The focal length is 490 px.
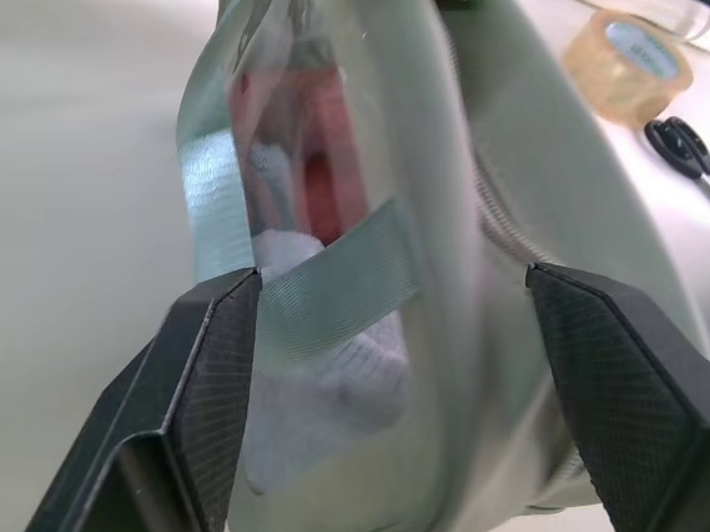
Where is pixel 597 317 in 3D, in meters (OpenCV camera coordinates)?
(0.037, 0.008, 0.076)

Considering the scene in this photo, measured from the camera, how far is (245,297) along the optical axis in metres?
0.091

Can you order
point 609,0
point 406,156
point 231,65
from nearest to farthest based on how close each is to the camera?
1. point 406,156
2. point 231,65
3. point 609,0

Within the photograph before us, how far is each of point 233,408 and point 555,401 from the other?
0.059 meters

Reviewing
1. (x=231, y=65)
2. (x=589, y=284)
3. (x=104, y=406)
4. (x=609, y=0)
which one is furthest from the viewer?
(x=609, y=0)

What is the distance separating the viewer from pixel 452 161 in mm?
100

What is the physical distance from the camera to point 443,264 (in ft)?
0.312

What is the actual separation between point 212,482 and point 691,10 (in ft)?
2.216

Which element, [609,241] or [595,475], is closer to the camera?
[595,475]

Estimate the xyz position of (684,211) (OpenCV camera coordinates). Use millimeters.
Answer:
(263, -44, 396)

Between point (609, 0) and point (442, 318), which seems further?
point (609, 0)

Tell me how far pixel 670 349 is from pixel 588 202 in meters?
0.062

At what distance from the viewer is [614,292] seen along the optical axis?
7.8 cm

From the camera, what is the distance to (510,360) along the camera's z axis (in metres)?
0.092

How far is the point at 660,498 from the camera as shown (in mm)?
63

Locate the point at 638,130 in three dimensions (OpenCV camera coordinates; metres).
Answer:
(0.251, -0.121, 0.438)

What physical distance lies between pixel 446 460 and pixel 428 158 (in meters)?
0.058

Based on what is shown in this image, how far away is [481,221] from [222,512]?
0.235 feet

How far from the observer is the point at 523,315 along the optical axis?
0.316 ft

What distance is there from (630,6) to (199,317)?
635 mm

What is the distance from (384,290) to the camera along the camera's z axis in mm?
101

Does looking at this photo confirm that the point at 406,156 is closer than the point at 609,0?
Yes

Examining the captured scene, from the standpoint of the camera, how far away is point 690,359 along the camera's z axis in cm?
6.4
